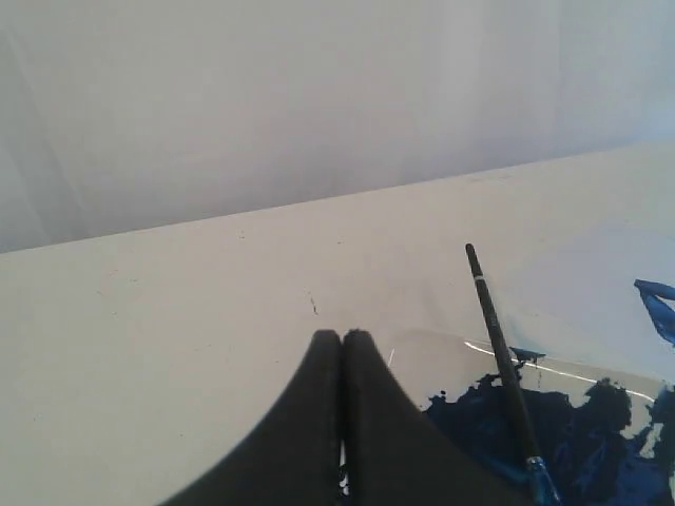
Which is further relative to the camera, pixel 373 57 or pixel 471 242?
pixel 373 57

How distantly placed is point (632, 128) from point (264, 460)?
0.97m

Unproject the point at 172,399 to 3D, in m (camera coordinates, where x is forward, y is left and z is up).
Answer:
(0.449, 0.140, -0.146)

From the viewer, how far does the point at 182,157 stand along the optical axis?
0.77 meters

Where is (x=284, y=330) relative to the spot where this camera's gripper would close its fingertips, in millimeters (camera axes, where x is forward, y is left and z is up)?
(400, 53, -69)

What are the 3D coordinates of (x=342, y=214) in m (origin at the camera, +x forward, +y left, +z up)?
(0.738, -0.009, 0.021)

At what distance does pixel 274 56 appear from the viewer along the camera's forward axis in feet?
2.35

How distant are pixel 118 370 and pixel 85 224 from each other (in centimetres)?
38.4

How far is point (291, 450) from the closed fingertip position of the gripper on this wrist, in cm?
4.9

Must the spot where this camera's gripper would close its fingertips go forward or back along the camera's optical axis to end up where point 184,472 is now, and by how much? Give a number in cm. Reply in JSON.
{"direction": "forward", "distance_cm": 26.3}

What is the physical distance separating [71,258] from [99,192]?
12.7cm

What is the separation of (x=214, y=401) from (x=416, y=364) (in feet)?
0.57

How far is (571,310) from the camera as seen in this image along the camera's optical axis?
1.665 feet

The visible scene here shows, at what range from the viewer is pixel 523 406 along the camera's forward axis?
1.320ft

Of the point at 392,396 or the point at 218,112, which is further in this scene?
the point at 218,112

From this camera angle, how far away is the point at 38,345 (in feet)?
1.74

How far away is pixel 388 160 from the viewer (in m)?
0.83

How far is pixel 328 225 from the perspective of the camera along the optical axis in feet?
2.34

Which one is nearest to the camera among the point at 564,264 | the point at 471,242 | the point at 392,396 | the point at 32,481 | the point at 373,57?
the point at 392,396

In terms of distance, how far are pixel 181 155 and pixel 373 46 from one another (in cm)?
31.9

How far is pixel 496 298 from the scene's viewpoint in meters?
0.54

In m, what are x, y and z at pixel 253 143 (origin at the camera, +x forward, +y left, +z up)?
(0.782, 0.124, 0.129)

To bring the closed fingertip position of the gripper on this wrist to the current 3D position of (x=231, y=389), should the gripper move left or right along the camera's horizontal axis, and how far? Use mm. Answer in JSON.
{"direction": "left", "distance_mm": 92}

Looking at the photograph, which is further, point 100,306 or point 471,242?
point 471,242

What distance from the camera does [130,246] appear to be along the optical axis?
711 millimetres

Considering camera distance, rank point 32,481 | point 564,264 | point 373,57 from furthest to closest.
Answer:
point 373,57
point 564,264
point 32,481

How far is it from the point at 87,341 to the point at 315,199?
40.1 cm
